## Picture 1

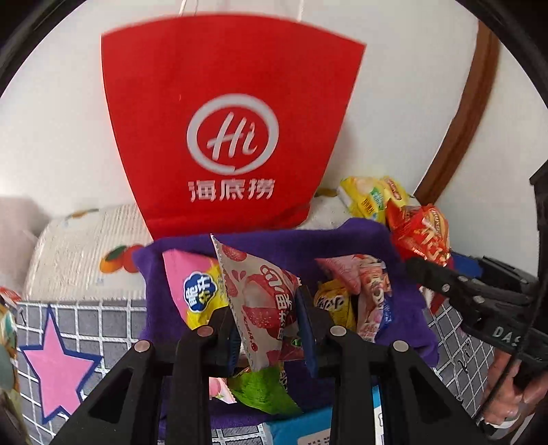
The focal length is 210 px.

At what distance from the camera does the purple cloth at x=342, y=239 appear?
28.9 centimeters
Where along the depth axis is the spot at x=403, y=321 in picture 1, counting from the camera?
23.1 centimeters
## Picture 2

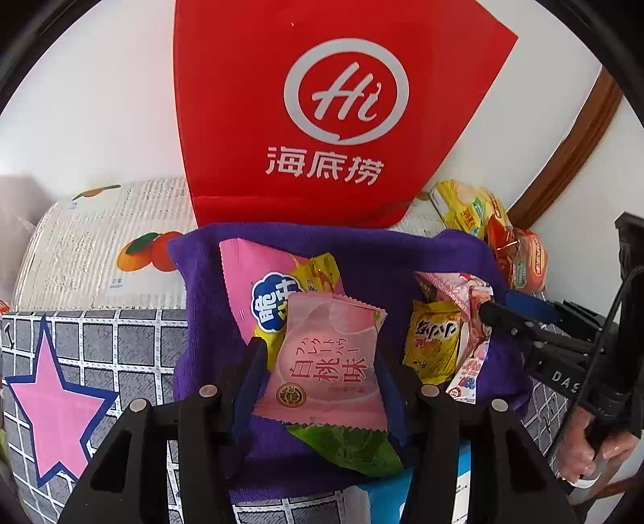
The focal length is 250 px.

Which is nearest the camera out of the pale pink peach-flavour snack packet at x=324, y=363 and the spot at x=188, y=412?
The spot at x=188, y=412
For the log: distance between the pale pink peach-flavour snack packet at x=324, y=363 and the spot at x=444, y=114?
19.4 centimeters
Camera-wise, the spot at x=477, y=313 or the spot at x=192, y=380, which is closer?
The spot at x=192, y=380
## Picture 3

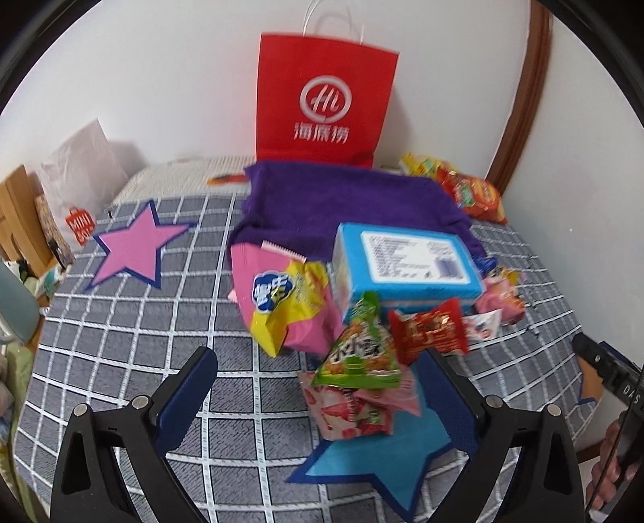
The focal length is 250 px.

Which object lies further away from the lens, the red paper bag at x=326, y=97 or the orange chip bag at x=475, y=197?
The orange chip bag
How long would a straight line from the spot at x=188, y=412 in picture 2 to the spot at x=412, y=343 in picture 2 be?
18.3 centimeters
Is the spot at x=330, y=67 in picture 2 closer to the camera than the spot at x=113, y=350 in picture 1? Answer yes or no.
Yes
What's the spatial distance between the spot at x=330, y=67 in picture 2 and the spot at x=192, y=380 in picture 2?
21.2 centimeters
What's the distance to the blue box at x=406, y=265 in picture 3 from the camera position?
22.5 centimeters
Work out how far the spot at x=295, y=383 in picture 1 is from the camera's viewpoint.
18.3 centimeters
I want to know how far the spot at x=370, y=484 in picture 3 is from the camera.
13.9 centimeters
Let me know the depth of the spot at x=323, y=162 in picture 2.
17.9 centimeters
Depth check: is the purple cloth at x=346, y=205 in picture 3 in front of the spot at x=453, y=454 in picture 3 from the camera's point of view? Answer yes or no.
No
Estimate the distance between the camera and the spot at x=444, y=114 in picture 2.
14.1 centimeters
